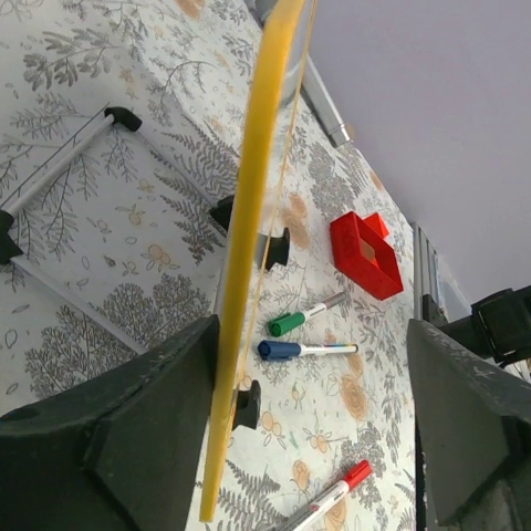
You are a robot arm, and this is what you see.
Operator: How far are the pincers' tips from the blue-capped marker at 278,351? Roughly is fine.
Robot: about 200 mm
